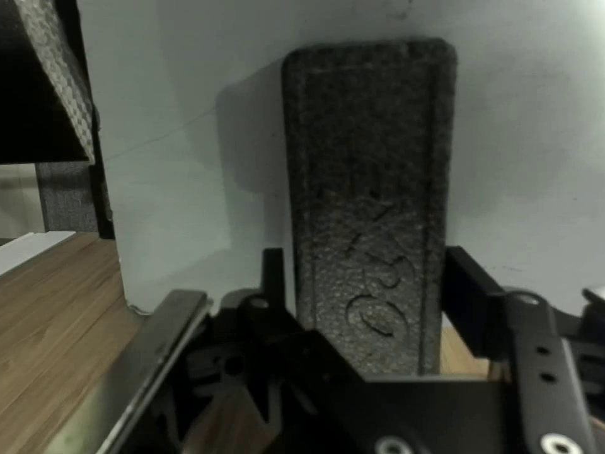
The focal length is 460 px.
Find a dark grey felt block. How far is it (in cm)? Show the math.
Location: (367, 92)
Edges: (292, 206), (445, 206)
Span in the image = 445 - 292 = 153 px
Physical span ≈ 5.0 cm
Depth = focal length × physical span / span in the image = 460 × 5.0 / 153 = 15.0 cm
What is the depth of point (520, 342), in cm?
10.0
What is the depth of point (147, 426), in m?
0.08
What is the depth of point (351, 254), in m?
0.16
